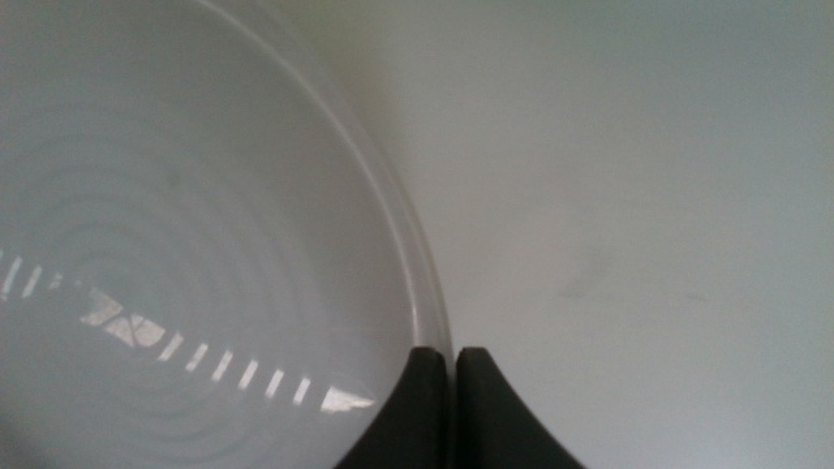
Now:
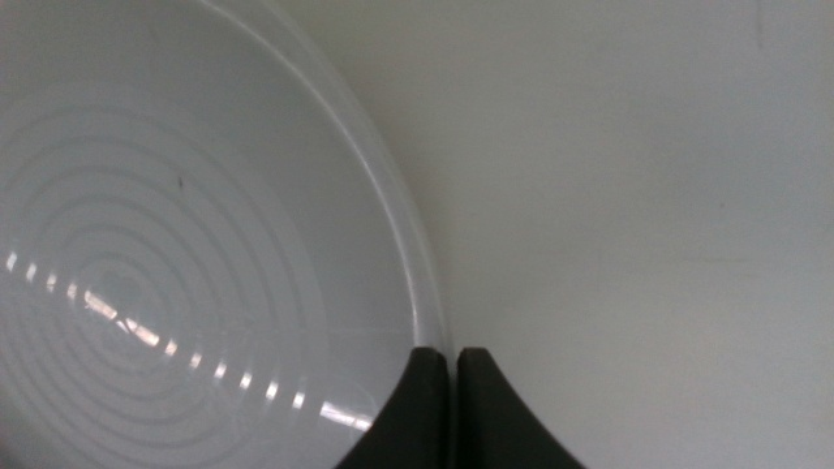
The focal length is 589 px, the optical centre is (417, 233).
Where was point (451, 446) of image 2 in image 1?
on the gripper
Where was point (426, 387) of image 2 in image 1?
on the gripper
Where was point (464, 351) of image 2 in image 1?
on the gripper
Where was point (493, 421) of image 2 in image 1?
on the gripper
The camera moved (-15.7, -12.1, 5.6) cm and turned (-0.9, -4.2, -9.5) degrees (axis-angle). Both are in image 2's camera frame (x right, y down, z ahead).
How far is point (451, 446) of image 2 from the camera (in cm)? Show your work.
Same point in image 1: it moves with the camera, so can't triangulate
Estimated depth: about 11.2 cm
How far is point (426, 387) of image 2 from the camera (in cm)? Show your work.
Same point in image 1: it moves with the camera, so can't triangulate
Estimated depth: about 9.7 cm
